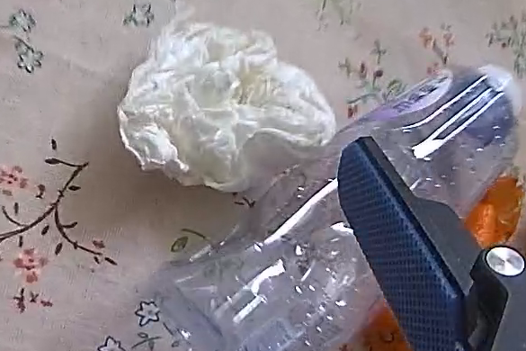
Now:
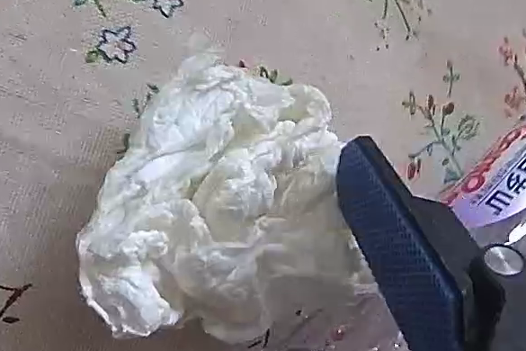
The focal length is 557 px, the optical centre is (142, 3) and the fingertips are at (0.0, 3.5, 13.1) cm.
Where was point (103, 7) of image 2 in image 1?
out of view
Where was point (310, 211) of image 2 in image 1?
[267, 104]
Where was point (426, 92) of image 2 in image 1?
[359, 60]
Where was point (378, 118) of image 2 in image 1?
[322, 74]
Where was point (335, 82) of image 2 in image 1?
[288, 47]
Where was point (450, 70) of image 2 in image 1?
[377, 46]
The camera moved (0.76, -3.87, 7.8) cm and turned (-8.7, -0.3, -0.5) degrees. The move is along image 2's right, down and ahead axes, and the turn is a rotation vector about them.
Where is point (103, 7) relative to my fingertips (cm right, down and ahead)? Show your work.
Match in image 1: out of view, so can't triangulate
Depth by eye ~ 13.9 cm
Right of the camera = (x - centre x) * depth / focal length = (103 - 142) * 13.9 / 557 = -1.0 cm
Down from the camera = (y - centre y) * depth / focal length = (7 - 3) * 13.9 / 557 = 0.1 cm
From the fingertips = (right, down, depth) - fingertips = (-1.0, 0.1, 13.9) - (0.0, 3.5, 13.1) = (-1.0, -3.4, 0.8) cm
Would the fingertips close on that exact spot? no
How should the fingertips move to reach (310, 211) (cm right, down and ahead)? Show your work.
Match in image 1: (267, 104)
Lens distortion: too large to triangulate
Depth by eye ~ 10.7 cm
Right of the camera ~ 3.5 cm
Down from the camera ~ 4.4 cm
From the fingertips = (right, down, depth) - fingertips = (3.5, 4.4, 10.7) - (0.0, 3.5, 13.1) = (3.5, 0.9, -2.4) cm
Would the fingertips close on that exact spot? maybe
